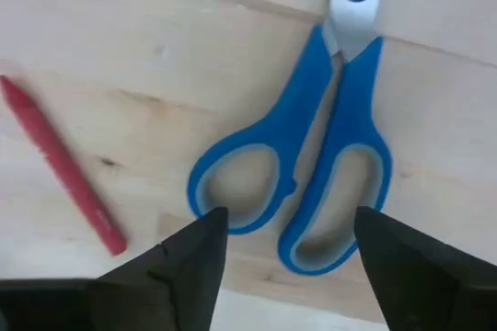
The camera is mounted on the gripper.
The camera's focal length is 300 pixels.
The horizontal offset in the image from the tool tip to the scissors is 1.9 cm to the right.
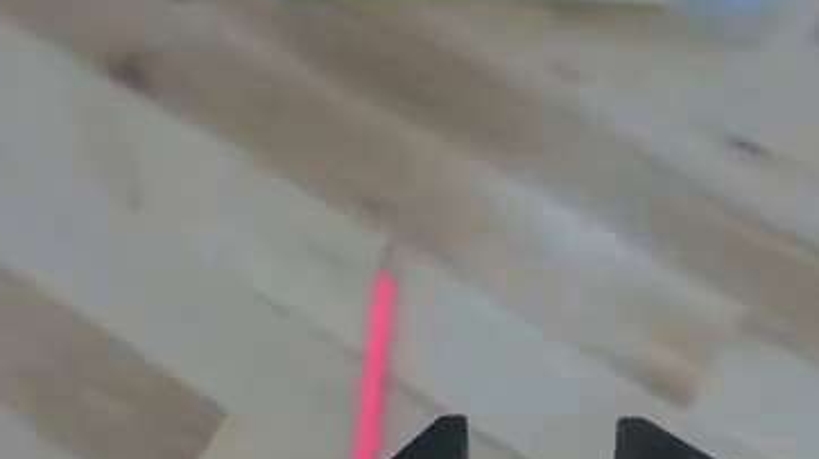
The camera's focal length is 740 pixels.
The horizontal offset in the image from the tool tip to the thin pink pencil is 4.4 cm to the left.
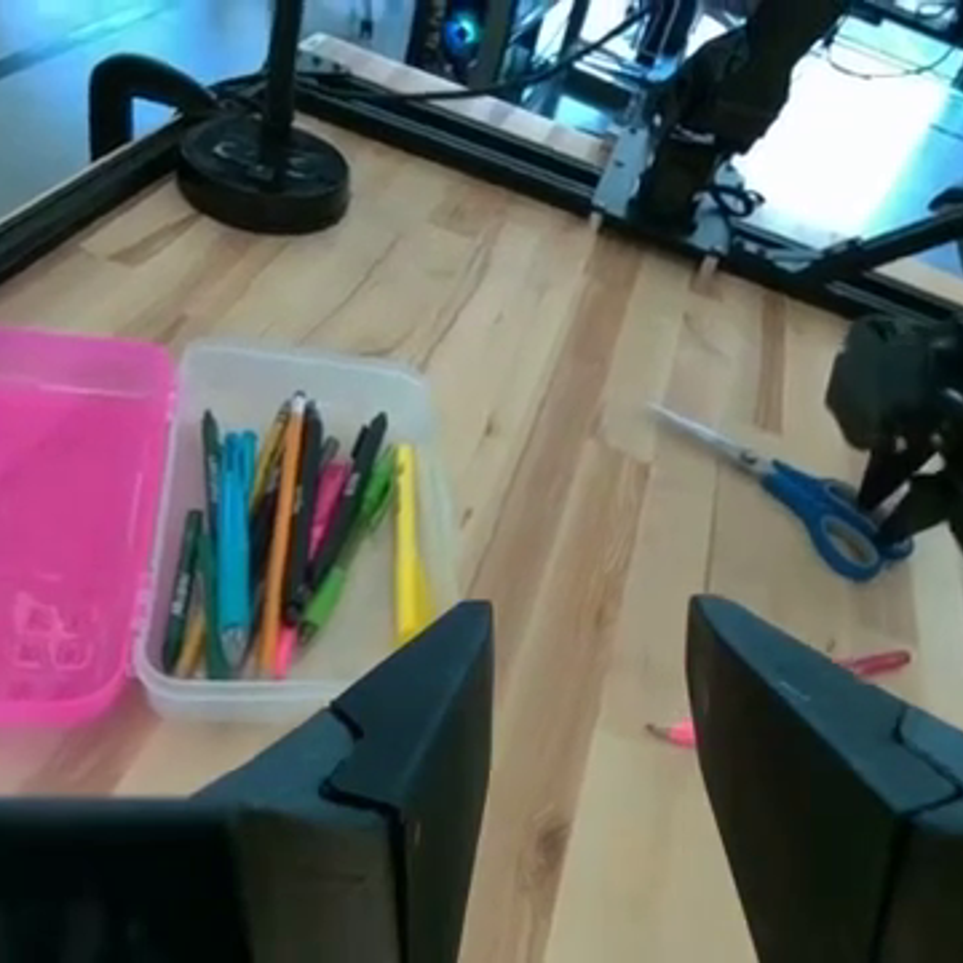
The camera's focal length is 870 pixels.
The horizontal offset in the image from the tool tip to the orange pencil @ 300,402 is 13.0 cm to the left.
